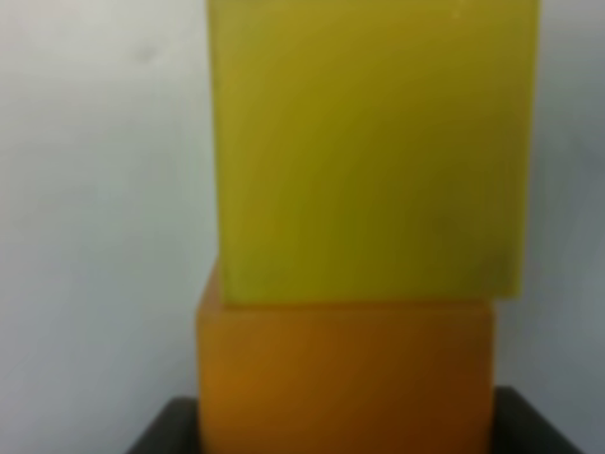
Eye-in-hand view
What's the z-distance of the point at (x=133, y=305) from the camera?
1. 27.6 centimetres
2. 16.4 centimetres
2
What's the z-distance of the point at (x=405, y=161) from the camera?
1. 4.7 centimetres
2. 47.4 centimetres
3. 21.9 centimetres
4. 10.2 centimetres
4
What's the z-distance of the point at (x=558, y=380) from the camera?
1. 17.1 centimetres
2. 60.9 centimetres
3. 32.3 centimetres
1
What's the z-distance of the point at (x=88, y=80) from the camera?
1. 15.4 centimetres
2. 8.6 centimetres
1
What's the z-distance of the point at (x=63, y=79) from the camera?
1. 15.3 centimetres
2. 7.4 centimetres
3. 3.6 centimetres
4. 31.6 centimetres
1
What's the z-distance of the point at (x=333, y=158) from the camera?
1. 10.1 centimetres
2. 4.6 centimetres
1
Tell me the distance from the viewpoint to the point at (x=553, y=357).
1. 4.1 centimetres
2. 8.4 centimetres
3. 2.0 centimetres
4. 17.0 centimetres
4
